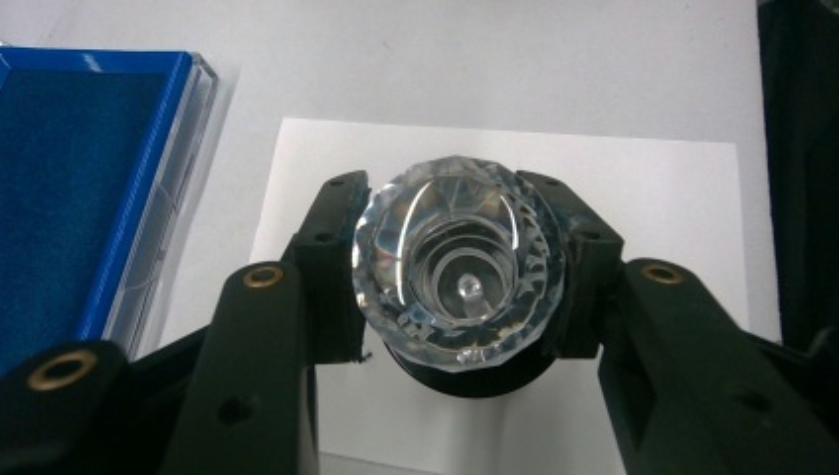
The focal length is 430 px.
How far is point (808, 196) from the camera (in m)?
0.125
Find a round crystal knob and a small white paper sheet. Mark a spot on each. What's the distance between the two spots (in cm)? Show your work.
Round crystal knob: at (458, 260), depth ≈ 8.7 cm
Small white paper sheet: at (659, 185), depth ≈ 13.0 cm
Difference in the image plane ≈ 6.8 cm
Depth difference = 13.0 - 8.7 = 4.3 cm
Straight-line distance = √(difference in the image plane² + depth difference²) = √(6.8² + 4.3²) = 8.0 cm
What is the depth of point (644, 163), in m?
0.133
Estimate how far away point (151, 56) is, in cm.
15.2
